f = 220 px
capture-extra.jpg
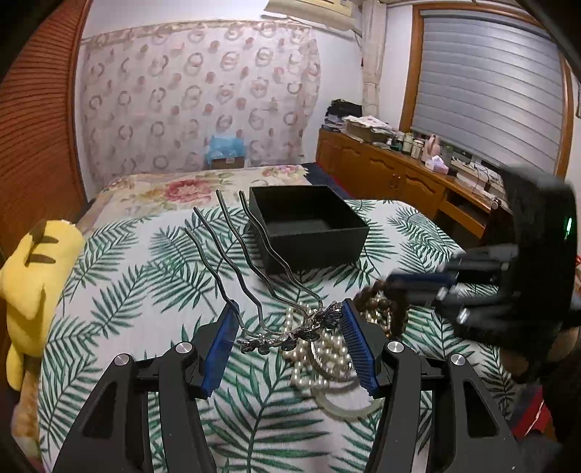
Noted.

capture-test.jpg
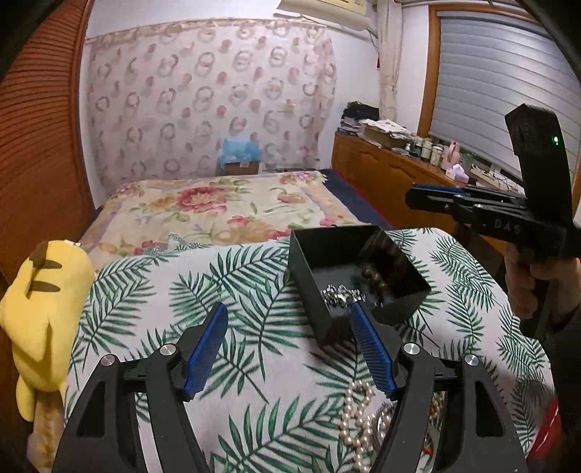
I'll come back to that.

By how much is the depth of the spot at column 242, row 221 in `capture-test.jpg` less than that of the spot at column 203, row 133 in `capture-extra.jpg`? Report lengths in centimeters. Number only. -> 84.6
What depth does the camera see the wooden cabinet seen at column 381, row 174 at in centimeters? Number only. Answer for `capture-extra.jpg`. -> 153.4
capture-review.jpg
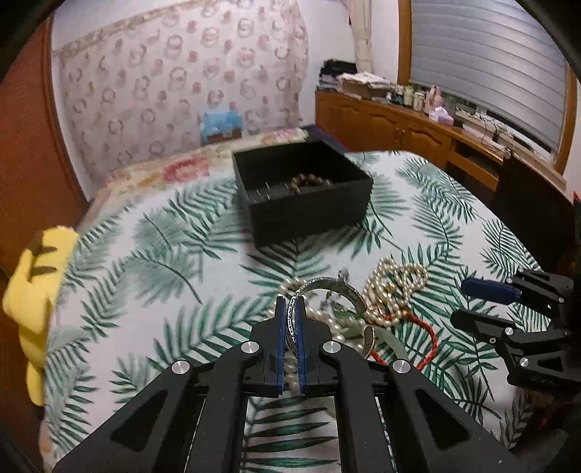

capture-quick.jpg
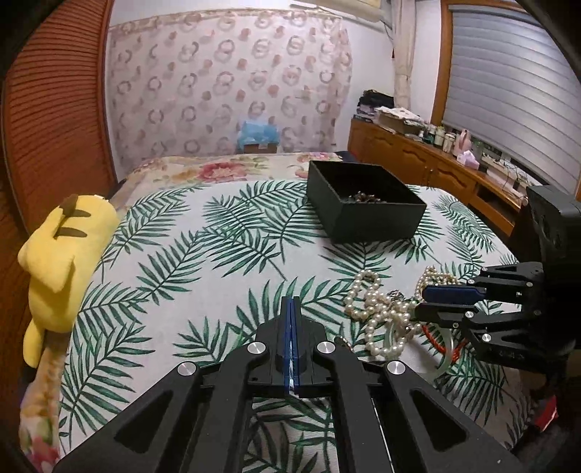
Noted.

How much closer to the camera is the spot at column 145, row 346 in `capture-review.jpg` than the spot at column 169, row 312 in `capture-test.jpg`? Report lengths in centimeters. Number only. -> 7.4
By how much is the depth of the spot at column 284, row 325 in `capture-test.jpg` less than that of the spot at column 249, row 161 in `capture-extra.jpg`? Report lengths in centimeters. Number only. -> 184.2
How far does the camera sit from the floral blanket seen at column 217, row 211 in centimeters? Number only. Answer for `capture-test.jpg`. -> 97.0
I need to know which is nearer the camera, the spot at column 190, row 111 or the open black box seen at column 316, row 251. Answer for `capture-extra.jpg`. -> open black box seen at column 316, row 251
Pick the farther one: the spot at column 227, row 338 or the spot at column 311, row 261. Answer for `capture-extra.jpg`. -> spot at column 311, row 261
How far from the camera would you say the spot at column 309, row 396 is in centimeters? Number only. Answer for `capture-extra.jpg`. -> 15.2
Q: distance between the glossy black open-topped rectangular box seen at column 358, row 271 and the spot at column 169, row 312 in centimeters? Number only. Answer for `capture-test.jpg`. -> 24.9
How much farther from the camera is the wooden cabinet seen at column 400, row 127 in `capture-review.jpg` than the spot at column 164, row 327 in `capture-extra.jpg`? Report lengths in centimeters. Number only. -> 103.3
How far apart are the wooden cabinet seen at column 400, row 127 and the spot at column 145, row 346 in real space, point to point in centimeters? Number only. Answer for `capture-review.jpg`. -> 163.7
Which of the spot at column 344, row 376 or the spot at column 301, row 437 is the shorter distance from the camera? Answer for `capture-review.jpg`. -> spot at column 344, row 376
